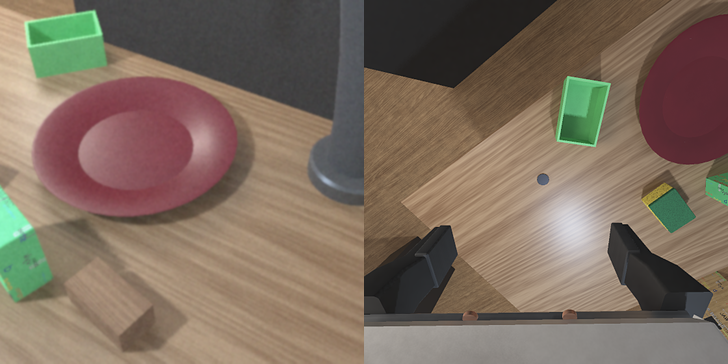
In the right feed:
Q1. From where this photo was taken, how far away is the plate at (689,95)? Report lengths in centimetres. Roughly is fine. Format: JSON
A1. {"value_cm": 31}

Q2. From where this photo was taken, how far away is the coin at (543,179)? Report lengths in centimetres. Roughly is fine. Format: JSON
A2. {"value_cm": 37}

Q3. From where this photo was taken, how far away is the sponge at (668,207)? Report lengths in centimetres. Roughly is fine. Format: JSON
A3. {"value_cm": 36}

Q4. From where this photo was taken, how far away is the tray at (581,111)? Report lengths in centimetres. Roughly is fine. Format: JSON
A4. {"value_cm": 32}

